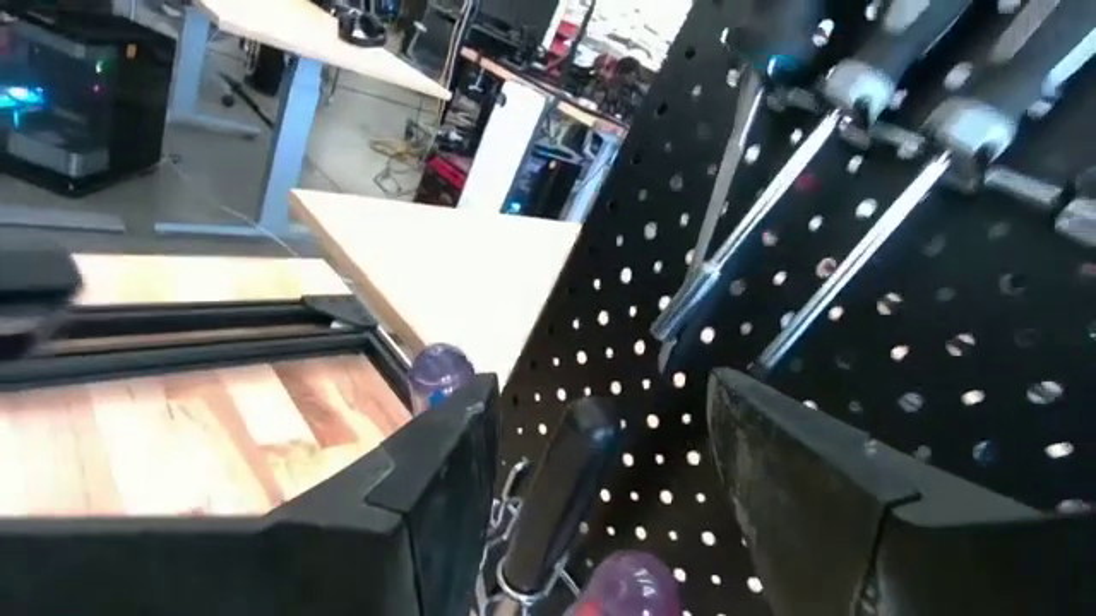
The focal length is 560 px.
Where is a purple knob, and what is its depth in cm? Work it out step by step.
Position in the image: (442, 367)
Edge pixels: (410, 391), (463, 353)
Size in the image = √((463 - 410)² + (391 - 353)²) = 65 px
Real size ≈ 2.7 cm
Depth = focal length × real size / size in the image = 560 × 2.7 / 65 = 23.3 cm
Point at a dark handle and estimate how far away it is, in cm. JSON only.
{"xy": [574, 462], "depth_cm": 22.7}
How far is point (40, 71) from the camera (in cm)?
171.5
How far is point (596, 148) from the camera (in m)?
3.315
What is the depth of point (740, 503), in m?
0.092
